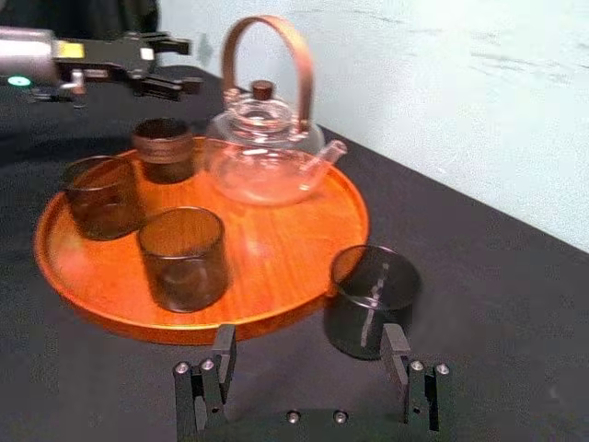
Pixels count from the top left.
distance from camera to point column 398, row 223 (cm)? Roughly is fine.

41 cm

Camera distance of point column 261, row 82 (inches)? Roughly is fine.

15 in

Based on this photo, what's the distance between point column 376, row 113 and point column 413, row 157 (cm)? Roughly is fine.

9 cm

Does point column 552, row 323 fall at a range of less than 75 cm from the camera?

yes

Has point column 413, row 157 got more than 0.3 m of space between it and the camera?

yes

